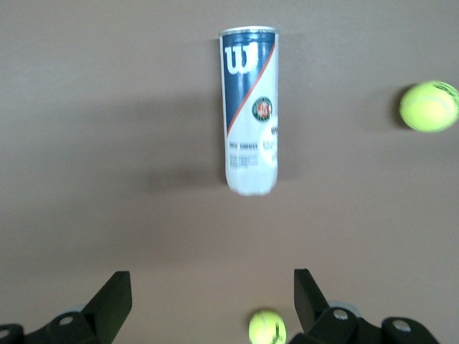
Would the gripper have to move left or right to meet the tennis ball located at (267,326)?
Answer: right
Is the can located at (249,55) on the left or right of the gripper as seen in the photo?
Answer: right
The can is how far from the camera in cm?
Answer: about 32.0 cm
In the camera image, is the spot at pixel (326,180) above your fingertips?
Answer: yes
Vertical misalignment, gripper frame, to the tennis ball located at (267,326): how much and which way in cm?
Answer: down: 24.5 cm
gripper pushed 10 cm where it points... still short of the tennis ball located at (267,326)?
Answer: yes
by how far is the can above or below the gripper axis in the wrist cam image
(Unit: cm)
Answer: up: 17.7 cm
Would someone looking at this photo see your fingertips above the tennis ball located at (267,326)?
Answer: yes
